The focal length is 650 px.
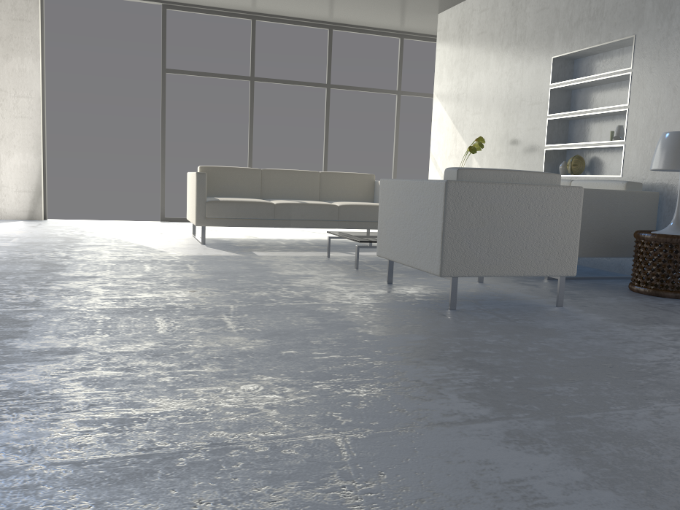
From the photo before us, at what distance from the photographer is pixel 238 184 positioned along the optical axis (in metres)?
5.97

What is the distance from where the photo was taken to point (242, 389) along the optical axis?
1.74 metres

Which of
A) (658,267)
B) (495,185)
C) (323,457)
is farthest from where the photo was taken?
(658,267)

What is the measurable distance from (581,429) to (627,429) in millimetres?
118

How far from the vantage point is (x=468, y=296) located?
3.37 meters

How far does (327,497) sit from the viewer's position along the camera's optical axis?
1162 mm

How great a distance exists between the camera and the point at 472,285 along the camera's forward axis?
12.3 feet

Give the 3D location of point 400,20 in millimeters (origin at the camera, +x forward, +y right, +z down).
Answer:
(7722, 716, -2792)

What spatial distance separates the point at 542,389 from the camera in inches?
72.8

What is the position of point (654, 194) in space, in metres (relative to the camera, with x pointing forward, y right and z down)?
(4.24, 2.07, -0.40)

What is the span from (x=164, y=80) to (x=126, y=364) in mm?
6207

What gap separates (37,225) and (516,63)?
191 inches

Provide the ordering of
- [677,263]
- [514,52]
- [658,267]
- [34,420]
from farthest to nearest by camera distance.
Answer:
[514,52], [658,267], [677,263], [34,420]

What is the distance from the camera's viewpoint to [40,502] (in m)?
1.11

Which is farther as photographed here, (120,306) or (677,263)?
(677,263)

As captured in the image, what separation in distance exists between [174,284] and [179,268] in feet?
2.06

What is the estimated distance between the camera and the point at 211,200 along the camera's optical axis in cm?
535

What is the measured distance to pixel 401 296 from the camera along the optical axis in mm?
3287

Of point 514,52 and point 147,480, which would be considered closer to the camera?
point 147,480

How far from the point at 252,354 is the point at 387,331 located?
62cm

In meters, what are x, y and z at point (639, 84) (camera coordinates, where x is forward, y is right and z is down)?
(4.47, 2.07, -1.18)

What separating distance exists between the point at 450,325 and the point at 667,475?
136 cm

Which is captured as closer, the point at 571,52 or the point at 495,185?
the point at 495,185
